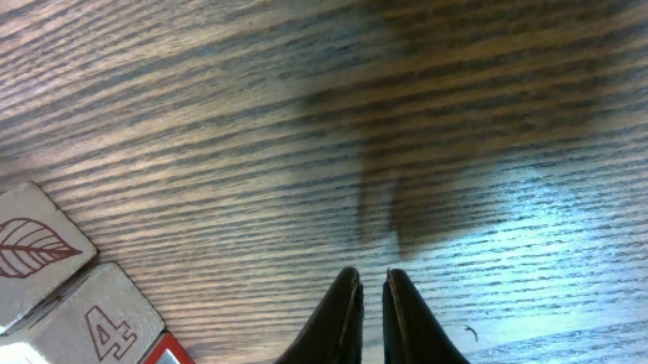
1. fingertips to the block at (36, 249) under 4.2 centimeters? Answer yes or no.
No
